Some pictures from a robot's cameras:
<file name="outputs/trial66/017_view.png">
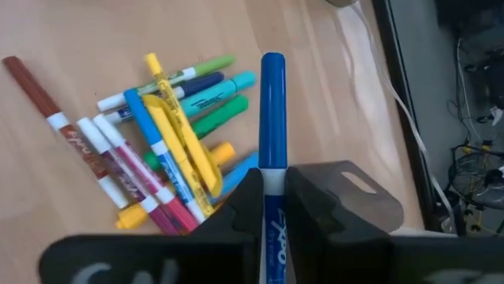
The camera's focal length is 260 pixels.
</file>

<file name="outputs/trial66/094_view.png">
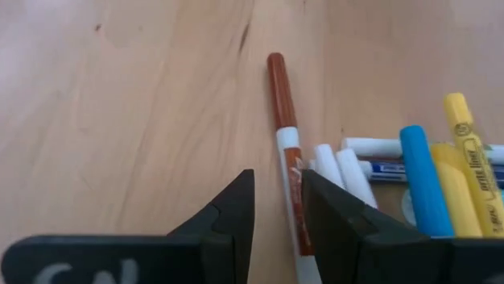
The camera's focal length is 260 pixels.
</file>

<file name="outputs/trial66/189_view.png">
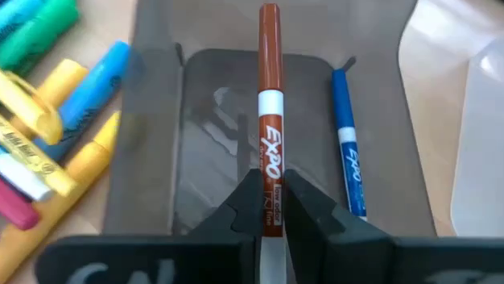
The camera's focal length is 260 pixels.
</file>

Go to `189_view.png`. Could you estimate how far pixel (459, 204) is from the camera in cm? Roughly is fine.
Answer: 19
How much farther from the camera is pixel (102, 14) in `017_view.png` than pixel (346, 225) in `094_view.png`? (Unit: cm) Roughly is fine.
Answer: 15
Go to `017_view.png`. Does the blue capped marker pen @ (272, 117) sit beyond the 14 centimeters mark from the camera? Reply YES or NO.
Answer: NO
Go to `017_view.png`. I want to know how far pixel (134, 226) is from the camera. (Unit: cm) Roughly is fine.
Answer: 22
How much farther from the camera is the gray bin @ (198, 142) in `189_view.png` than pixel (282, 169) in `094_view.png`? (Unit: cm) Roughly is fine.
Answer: 5
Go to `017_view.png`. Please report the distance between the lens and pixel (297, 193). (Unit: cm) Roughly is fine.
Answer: 8
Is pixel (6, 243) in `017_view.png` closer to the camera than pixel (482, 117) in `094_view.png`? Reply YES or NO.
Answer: NO
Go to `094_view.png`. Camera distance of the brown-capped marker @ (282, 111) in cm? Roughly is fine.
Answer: 14
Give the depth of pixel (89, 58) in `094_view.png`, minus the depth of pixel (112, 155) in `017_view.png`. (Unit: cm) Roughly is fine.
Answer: -6
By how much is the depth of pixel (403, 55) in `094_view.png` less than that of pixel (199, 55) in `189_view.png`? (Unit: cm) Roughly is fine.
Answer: 3
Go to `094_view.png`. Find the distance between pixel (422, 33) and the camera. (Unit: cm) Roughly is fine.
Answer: 18
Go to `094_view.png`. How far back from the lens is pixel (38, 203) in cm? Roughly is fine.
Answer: 11
